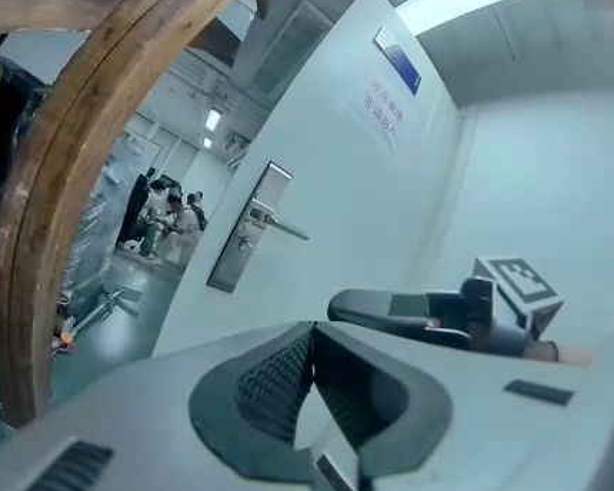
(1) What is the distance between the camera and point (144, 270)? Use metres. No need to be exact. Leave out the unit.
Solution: 2.20
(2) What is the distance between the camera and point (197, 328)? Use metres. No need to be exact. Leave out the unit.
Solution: 0.52
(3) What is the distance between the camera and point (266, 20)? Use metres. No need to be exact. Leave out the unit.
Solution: 1.11
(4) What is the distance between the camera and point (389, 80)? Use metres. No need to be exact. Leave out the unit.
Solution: 0.61
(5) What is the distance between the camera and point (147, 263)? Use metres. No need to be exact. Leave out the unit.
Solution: 2.47
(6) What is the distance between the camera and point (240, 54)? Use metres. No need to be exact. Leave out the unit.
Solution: 1.62
